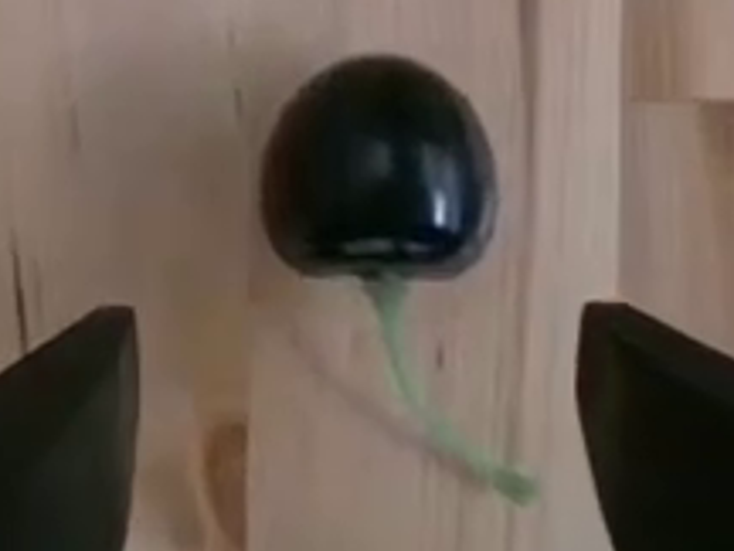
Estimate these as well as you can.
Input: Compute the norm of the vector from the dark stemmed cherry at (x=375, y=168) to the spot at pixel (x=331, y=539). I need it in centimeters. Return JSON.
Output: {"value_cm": 5}
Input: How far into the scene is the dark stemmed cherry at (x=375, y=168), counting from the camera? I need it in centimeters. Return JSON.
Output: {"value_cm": 11}
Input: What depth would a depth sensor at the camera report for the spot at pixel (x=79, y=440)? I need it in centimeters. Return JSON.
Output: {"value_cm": 8}
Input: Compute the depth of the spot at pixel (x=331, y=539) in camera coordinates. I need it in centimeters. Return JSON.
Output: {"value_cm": 13}
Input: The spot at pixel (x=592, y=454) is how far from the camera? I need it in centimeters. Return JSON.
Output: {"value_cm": 11}
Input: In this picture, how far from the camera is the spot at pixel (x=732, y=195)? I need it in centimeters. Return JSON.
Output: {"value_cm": 13}
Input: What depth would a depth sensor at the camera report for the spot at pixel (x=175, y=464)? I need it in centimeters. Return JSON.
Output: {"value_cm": 13}
